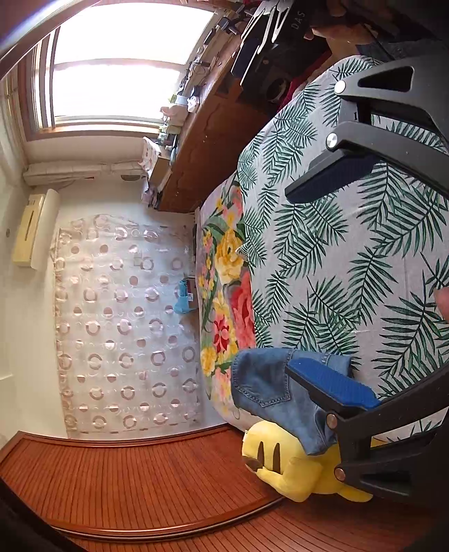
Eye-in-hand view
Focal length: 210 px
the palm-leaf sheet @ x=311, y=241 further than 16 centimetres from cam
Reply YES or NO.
YES
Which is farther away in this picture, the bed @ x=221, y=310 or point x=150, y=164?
Point x=150, y=164
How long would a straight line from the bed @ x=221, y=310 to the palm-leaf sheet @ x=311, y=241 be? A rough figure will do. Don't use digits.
Ninety centimetres
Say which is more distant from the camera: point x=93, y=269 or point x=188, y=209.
Point x=188, y=209
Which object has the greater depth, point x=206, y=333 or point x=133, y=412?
Point x=133, y=412
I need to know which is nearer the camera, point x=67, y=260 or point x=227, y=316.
Point x=227, y=316
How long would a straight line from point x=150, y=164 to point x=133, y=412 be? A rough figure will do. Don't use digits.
Two hundred thirty centimetres
